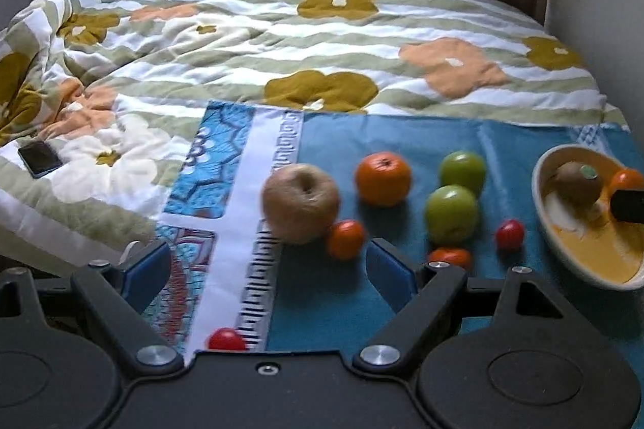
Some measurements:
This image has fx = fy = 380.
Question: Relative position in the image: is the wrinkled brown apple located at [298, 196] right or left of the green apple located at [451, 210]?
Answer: left

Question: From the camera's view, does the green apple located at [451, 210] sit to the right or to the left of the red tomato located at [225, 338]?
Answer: right

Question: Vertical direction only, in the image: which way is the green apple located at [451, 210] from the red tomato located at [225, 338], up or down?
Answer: up

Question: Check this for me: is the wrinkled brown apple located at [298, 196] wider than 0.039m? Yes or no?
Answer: yes

